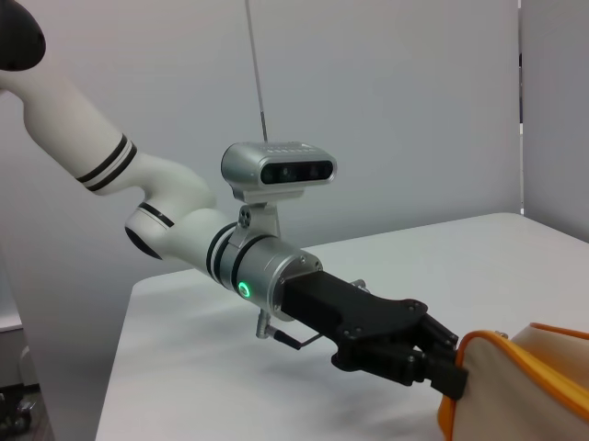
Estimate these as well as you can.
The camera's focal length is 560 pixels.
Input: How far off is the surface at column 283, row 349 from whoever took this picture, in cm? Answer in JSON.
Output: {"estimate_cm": 54.7}
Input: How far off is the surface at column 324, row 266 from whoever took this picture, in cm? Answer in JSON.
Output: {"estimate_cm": 74.9}
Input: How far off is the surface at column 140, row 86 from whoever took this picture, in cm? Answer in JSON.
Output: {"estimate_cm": 77.0}
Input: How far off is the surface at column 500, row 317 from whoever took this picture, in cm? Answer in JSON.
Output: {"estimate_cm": 55.9}
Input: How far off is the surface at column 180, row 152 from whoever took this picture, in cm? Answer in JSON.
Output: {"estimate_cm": 80.0}
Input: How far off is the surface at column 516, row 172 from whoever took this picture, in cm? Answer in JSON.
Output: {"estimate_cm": 89.9}
